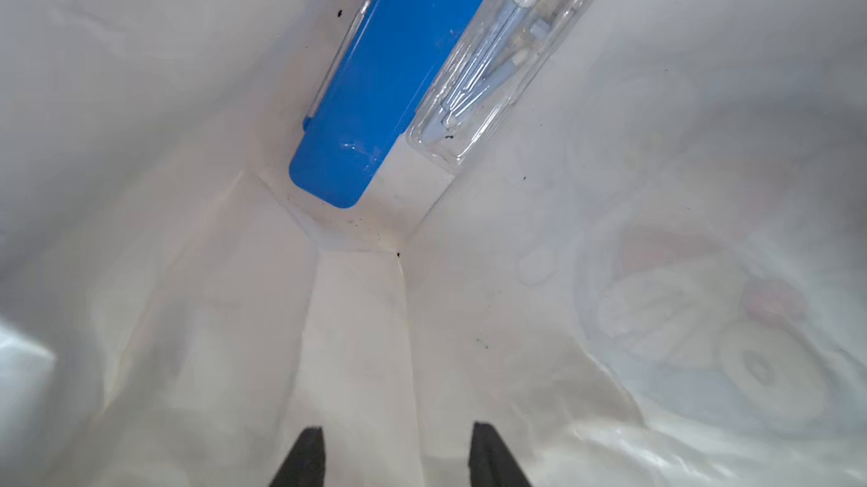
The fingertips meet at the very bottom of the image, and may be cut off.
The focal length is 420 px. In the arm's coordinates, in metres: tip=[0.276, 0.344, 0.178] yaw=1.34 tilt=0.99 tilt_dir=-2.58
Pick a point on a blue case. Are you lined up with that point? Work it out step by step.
Blue case: at (391, 58)
Where the gripper would land, going straight down: (635, 372)
Offset right in the picture ≈ -0.094 m
Offset up in the picture ≈ 0.165 m
Picture right, in the arm's axes = (cos(yaw), sin(yaw)) = (cos(1.34), sin(1.34)) = (0.229, 0.973)
Picture up, in the arm's axes = (-sin(yaw), cos(yaw)) = (-0.973, 0.229)
Move = offset right × picture right + offset up × picture up = -0.094 × (0.229, 0.973) + 0.165 × (-0.973, 0.229) = (-0.182, -0.054) m
New position = tip + move = (0.276, 0.344) + (-0.182, -0.054) = (0.094, 0.290) m
Length of the move = √((-0.182)² + (-0.054)²) = 0.190 m
Lined up (within 0.02 m)? 0.190 ≥ 0.02, so no
